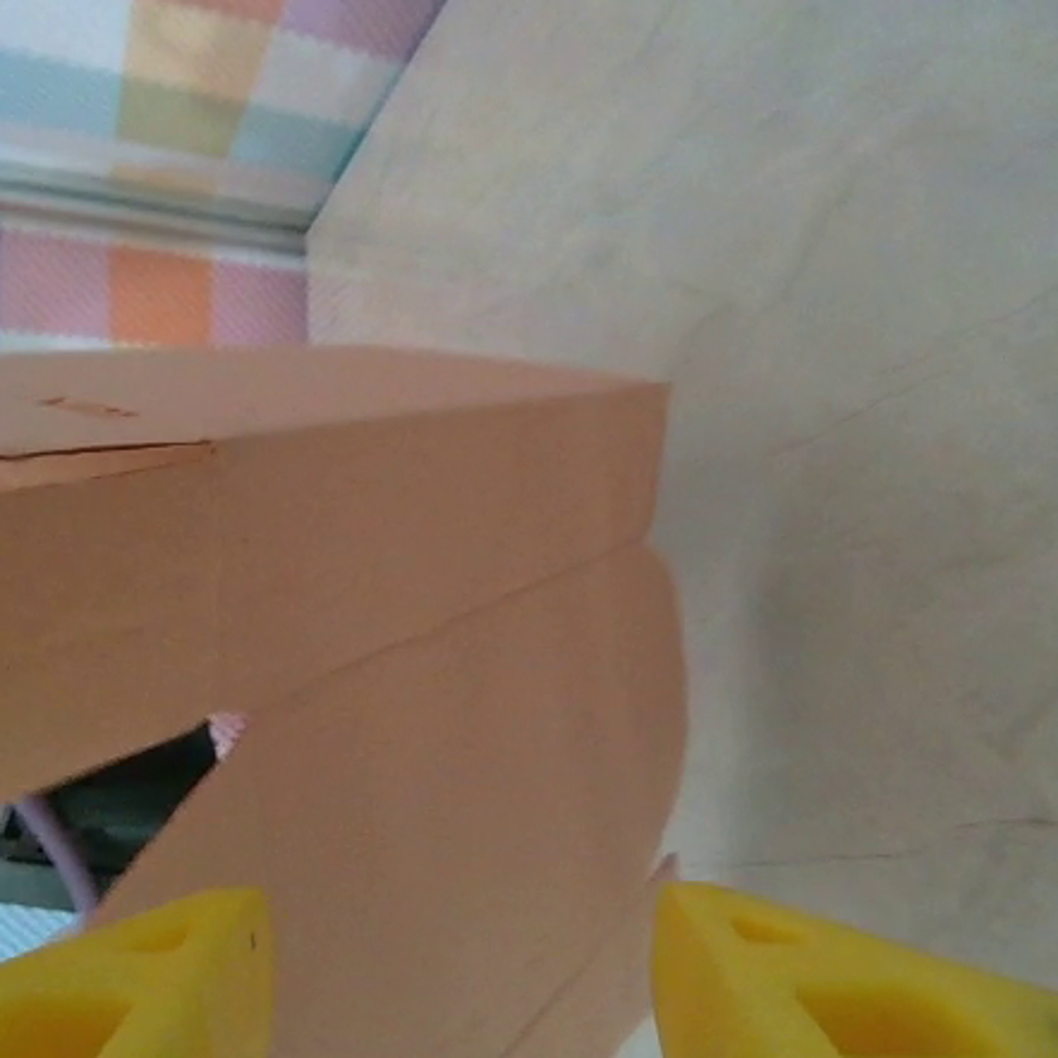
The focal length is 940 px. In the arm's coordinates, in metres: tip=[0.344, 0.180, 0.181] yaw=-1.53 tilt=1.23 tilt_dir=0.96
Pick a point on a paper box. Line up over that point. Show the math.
Paper box: at (377, 551)
Where the gripper would land: right of the picture
Offset right in the picture ≈ -0.051 m
Offset up in the picture ≈ 0.047 m
Picture right, in the arm's axes = (cos(yaw), sin(yaw)) = (cos(-1.53), sin(-1.53)) = (0.041, -0.999)
Picture up, in the arm's axes = (-sin(yaw), cos(yaw)) = (0.999, 0.041)
Move = offset right × picture right + offset up × picture up = -0.051 × (0.041, -0.999) + 0.047 × (0.999, 0.041) = (0.045, 0.053) m
New position = tip + move = (0.344, 0.180) + (0.045, 0.053) = (0.389, 0.233) m
Distance to move = √(0.045² + 0.053²) = 0.070 m
Lined up already (within 0.02 m)? 0.070 ≥ 0.02, so no
